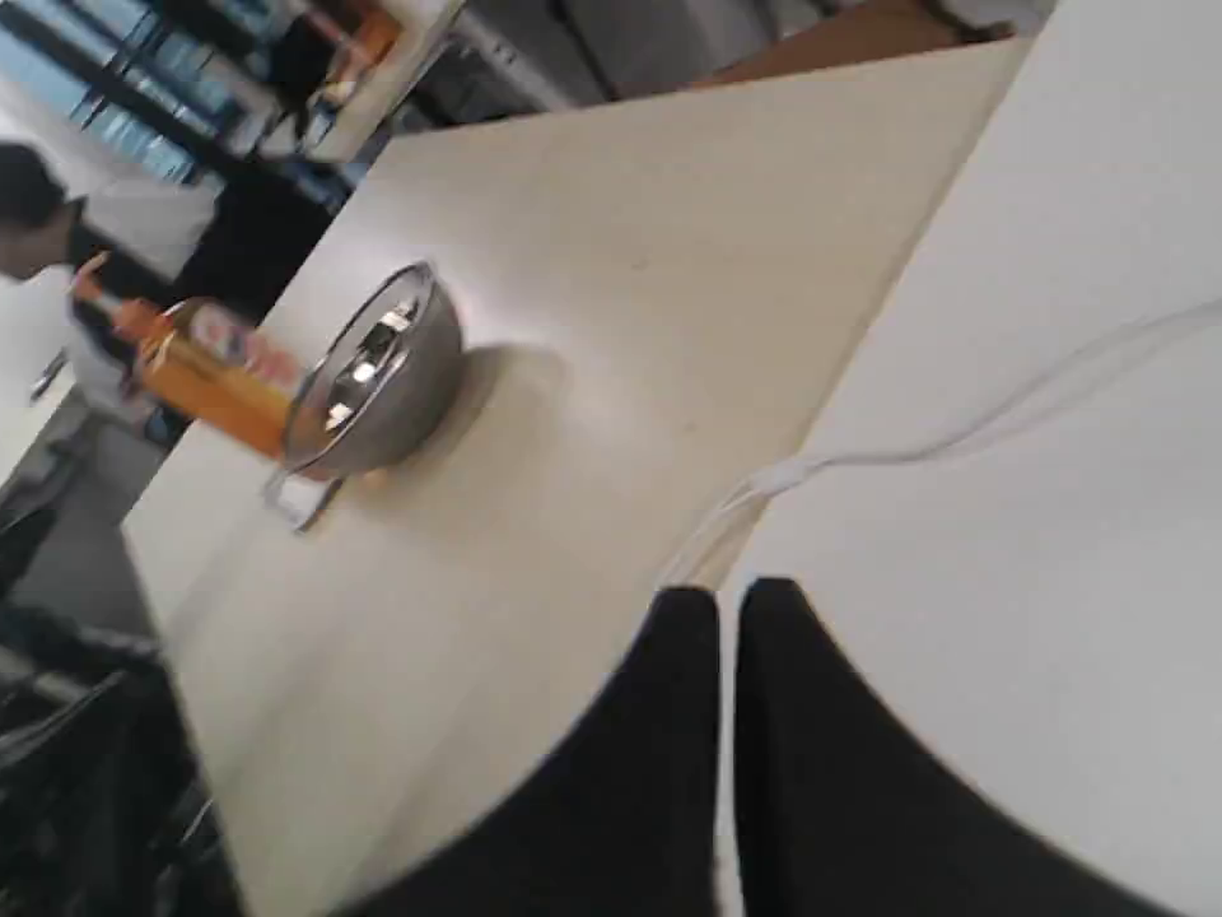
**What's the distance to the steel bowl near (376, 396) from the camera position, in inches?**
39.9 in.

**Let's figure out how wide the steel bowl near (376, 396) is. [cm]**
20.3 cm.

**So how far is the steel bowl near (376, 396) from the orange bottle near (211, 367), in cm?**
23.9 cm.

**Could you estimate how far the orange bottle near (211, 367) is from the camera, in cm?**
114.4 cm.

